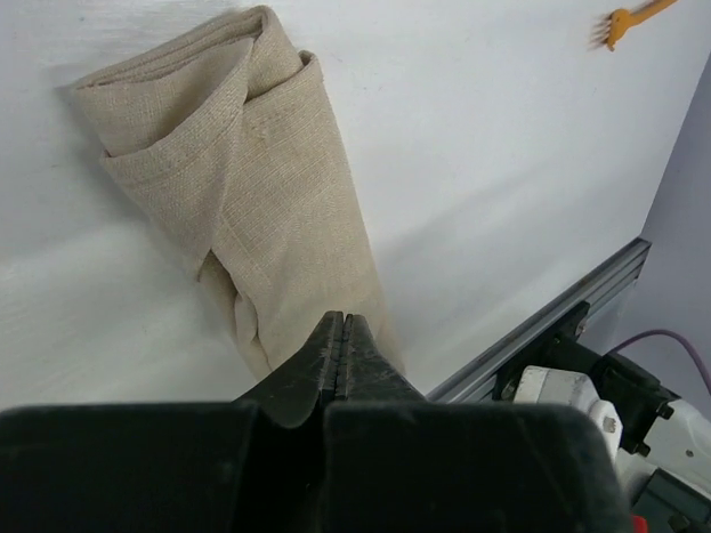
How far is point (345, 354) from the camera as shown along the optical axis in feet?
0.34

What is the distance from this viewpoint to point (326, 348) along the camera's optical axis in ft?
0.35

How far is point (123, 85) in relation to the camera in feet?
0.46

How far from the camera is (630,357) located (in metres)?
0.78

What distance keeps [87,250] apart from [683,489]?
528mm

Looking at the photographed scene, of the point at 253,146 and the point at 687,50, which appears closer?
the point at 253,146

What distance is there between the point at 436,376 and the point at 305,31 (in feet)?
1.01

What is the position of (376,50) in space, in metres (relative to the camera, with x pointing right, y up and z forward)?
(0.010, 0.101, 0.210)

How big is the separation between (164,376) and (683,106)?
0.64m

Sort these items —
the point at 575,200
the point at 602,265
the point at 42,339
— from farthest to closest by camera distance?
the point at 602,265, the point at 575,200, the point at 42,339

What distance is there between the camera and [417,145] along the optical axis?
255 mm

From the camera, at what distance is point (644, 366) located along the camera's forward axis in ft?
2.52

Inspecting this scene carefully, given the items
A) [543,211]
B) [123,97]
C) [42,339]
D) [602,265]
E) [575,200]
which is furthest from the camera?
[602,265]

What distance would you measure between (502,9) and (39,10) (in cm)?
22.9

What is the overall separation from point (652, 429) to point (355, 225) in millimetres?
409

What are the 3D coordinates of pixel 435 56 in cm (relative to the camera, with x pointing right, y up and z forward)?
(4.2, 11.1, 23.6)

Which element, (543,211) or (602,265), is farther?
(602,265)

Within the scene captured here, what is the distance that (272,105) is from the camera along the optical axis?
0.16m

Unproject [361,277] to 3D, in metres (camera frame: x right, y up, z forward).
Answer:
(0.003, -0.006, 0.242)

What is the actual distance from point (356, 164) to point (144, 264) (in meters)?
0.11

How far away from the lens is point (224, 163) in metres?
0.15

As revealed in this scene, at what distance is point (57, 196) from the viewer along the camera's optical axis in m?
0.15

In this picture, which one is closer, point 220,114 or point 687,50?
point 220,114
